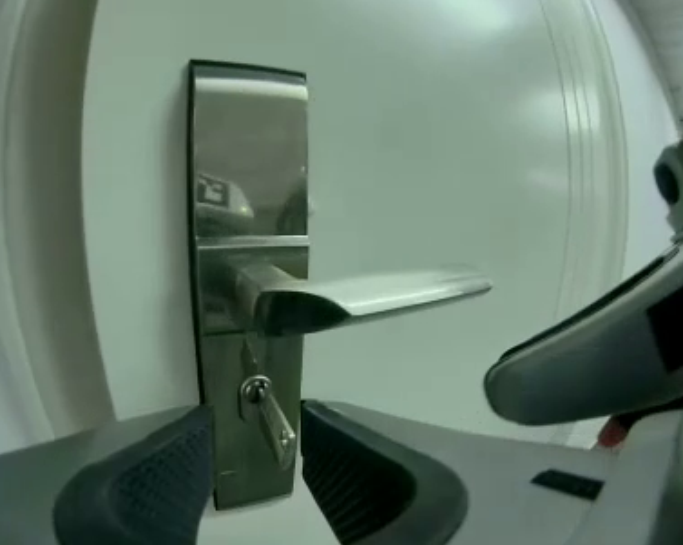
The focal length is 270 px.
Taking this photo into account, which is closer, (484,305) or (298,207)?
(298,207)

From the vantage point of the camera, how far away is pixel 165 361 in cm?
13.2

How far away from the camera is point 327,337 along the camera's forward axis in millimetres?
187

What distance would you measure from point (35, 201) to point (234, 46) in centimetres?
17.7

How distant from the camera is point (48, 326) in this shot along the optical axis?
127mm

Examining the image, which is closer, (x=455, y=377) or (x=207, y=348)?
(x=207, y=348)

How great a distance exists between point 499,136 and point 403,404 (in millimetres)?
276

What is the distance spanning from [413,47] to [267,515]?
16.55 inches

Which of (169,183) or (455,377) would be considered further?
(455,377)

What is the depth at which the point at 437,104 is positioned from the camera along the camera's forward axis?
0.689 ft

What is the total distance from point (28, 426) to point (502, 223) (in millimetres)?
504

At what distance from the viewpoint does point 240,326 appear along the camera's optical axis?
0.469 ft

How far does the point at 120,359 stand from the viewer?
118mm

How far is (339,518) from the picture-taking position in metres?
0.07

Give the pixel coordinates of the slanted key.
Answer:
(267, 420)

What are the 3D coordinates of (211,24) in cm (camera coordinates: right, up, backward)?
(-6.5, 14.7, -11.3)

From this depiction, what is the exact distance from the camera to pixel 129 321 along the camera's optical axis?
0.12 metres

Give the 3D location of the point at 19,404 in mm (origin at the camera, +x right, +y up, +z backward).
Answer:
(-267, -122, -116)
